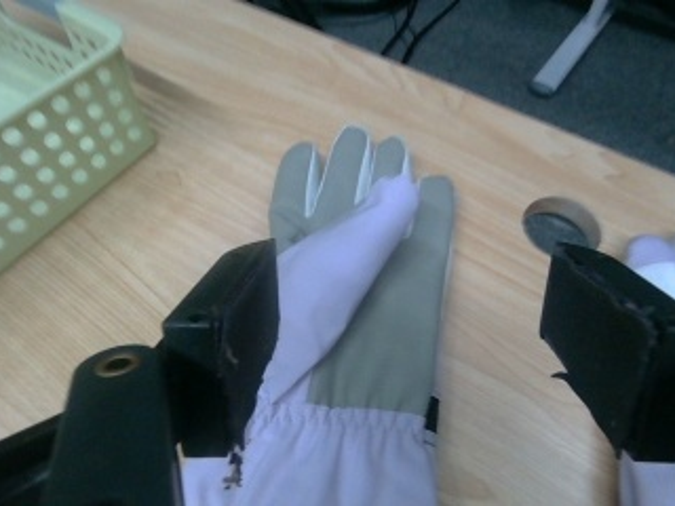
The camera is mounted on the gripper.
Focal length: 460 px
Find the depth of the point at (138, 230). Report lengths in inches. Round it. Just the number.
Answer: 12
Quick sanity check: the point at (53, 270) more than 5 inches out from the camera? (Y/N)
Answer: Y
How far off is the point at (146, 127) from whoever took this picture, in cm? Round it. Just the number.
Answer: 32
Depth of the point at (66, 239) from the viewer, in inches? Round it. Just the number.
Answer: 12
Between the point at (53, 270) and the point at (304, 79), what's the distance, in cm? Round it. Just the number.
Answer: 23
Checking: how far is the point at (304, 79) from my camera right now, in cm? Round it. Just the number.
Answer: 37
